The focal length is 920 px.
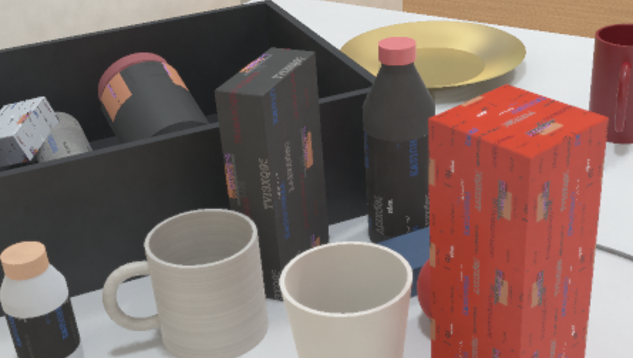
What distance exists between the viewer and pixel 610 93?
918 mm

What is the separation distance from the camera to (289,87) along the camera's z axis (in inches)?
27.12

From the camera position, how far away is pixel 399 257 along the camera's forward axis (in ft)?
1.919

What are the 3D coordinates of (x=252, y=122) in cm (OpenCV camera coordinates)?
(-4.6, -4.0, 66.4)

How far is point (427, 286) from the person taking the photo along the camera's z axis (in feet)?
2.173

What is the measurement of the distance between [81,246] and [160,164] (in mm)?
92

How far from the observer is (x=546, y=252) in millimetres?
516

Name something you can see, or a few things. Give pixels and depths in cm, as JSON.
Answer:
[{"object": "plate", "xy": [444, 51], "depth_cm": 119.1}, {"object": "mug", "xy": [628, 80], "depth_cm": 87.6}, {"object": "box", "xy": [16, 132], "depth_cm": 88.1}]

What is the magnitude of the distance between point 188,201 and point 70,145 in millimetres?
186

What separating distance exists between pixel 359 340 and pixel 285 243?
0.613 ft

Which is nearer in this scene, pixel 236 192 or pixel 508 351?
pixel 508 351

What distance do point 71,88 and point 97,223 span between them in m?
0.292

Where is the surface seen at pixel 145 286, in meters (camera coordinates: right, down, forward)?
(-0.142, 0.090, 0.769)

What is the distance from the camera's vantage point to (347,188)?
825 millimetres

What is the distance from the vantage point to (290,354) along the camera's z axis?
0.675 meters

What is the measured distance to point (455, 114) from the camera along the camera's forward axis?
0.527 meters
